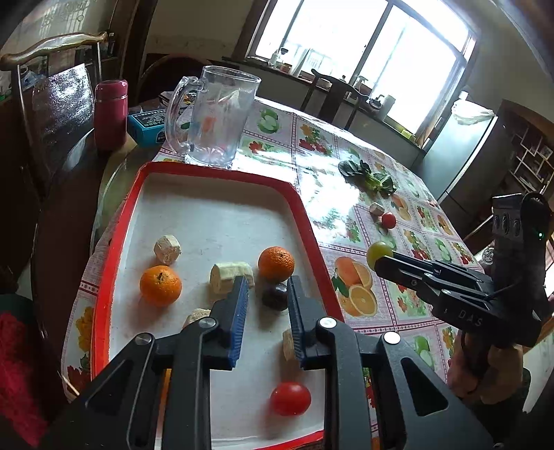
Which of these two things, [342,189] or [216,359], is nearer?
[216,359]

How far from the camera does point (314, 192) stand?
0.355 meters

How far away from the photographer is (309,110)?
4.596 ft

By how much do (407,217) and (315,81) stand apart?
1.280 meters

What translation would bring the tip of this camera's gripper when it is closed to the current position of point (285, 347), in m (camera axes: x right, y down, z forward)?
(0.016, 0.064, 0.024)

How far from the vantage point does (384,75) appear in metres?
1.210

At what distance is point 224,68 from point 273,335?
332 mm

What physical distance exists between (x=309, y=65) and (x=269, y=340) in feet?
5.811

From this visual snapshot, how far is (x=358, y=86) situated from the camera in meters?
1.302

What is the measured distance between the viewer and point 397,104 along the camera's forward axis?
1334 millimetres

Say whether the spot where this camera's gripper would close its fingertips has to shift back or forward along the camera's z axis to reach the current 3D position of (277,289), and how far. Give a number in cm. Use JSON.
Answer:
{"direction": "forward", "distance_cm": 5.3}

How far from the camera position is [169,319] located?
0.149m

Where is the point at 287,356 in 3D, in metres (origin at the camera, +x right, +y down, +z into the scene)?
(0.017, 0.105, 0.149)

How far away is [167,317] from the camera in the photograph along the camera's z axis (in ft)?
0.491

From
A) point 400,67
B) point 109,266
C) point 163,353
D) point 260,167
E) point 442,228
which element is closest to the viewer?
point 163,353

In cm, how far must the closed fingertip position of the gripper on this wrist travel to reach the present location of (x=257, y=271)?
8.2

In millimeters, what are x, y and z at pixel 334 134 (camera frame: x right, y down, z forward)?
(181, -245, 508)

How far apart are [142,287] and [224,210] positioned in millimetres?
138

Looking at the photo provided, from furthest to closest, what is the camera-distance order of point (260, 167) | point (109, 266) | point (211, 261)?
1. point (260, 167)
2. point (211, 261)
3. point (109, 266)

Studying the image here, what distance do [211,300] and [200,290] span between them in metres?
0.013

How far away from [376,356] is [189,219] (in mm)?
213

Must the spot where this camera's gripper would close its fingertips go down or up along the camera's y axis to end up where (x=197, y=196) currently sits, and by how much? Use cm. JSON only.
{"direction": "up", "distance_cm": 7.2}

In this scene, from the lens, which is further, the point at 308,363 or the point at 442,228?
the point at 442,228

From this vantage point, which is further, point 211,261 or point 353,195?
point 353,195

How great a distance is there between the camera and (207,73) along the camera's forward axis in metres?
0.196

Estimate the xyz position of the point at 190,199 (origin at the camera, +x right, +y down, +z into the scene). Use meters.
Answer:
(-0.091, -0.033, 0.243)

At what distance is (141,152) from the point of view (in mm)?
283
